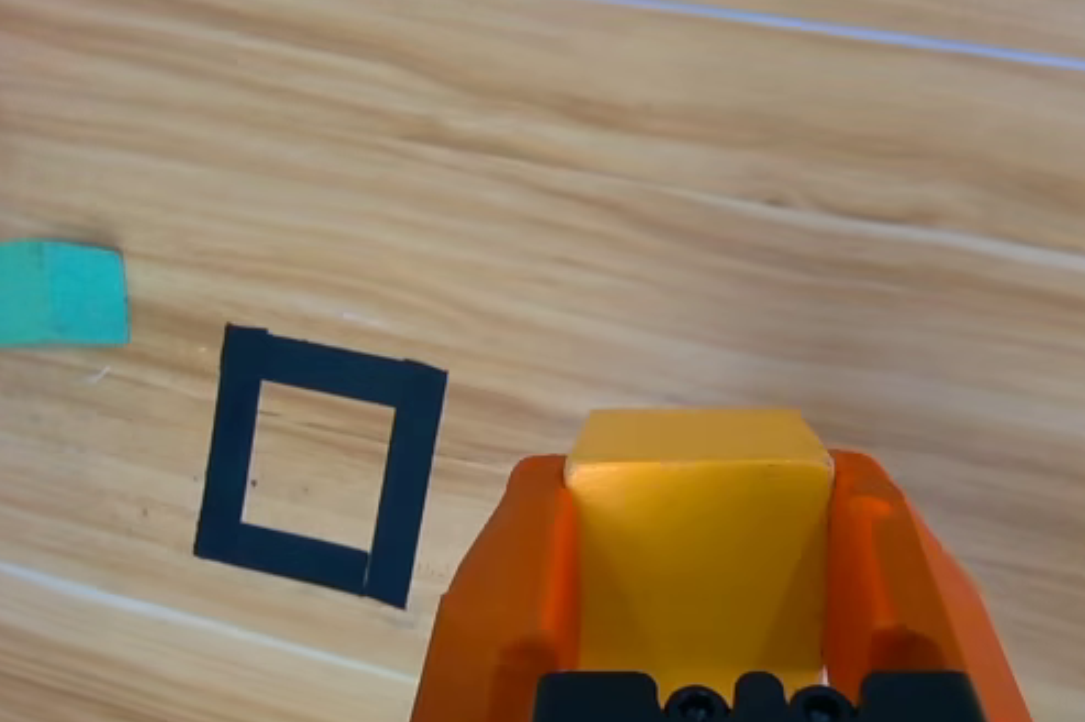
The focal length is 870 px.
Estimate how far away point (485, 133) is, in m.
0.343
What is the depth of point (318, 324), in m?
0.360
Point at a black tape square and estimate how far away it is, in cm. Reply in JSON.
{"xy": [256, 357], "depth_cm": 36.6}
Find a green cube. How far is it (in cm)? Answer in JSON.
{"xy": [31, 291], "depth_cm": 33.6}
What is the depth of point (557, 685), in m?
0.083
